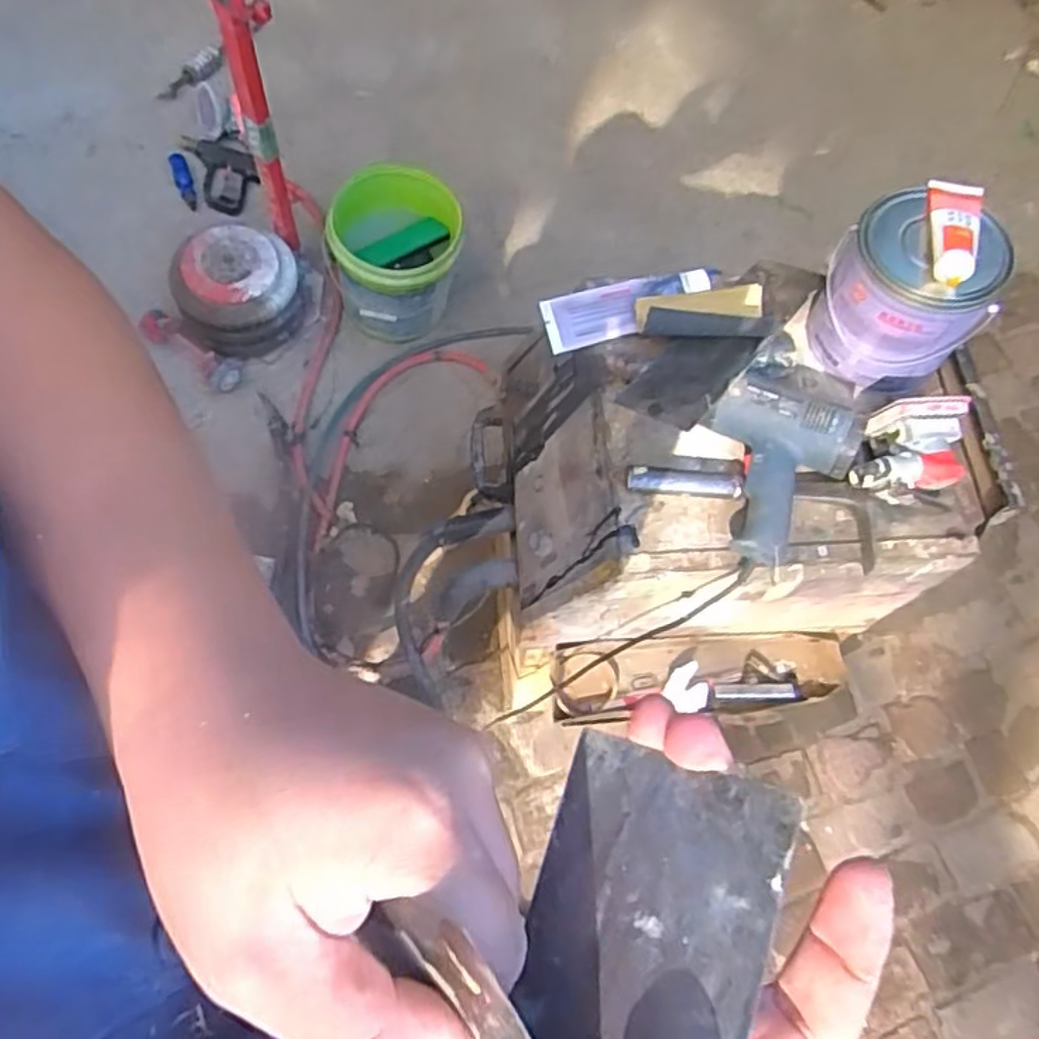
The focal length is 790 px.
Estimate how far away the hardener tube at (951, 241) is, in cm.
78.1
